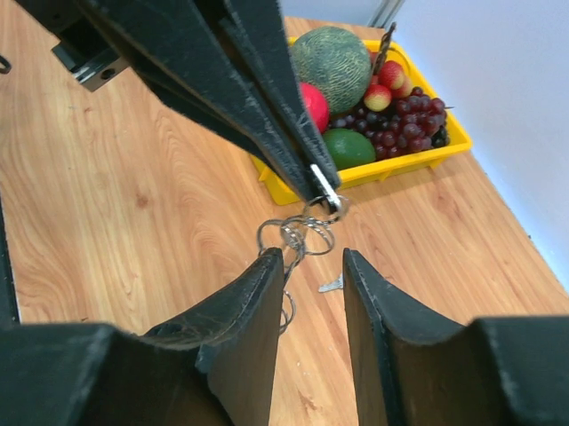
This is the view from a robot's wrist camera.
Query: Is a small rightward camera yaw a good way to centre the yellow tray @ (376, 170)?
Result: Yes
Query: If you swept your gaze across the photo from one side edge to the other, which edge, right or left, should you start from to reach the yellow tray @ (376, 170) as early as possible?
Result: Right
